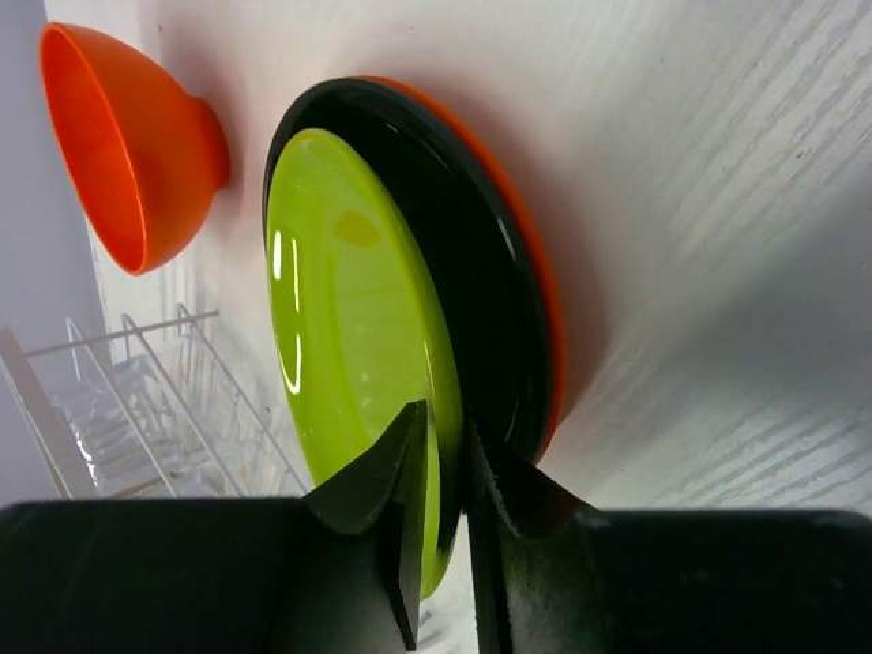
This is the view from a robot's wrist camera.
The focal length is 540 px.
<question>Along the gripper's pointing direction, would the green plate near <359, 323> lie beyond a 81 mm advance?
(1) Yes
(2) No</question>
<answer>(2)</answer>
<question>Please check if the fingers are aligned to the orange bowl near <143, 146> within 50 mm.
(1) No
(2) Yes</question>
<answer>(1)</answer>
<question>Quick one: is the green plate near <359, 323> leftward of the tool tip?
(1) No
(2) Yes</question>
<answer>(2)</answer>
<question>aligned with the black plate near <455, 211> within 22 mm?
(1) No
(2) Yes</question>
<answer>(1)</answer>
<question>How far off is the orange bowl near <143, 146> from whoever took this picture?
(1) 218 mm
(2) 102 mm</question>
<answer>(1)</answer>
